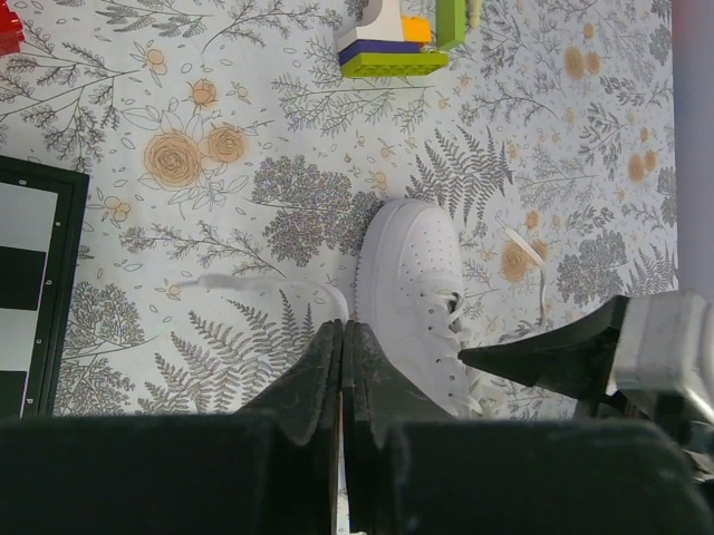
point <340, 138> distance from lens - 41.5cm
distance point <80, 331> to point <201, 265> - 9.0cm
line length point <652, 382> to point <199, 250> - 29.3cm
point <568, 255> to point <605, 375> dist - 35.7cm
